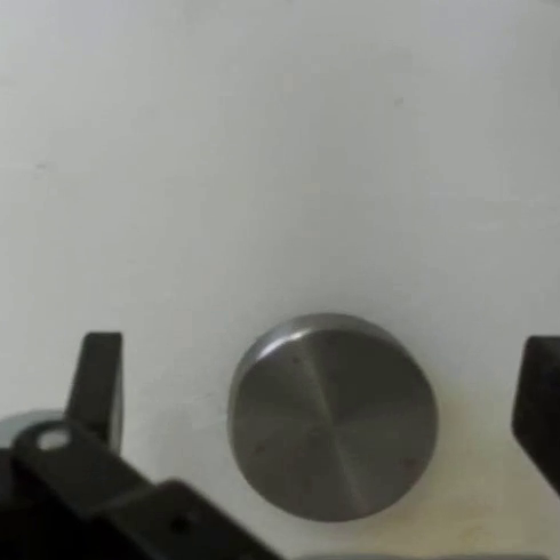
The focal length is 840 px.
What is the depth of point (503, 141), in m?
0.18
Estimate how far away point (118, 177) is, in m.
0.18
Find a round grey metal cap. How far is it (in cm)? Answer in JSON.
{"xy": [334, 421], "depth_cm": 17.9}
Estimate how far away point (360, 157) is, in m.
0.18
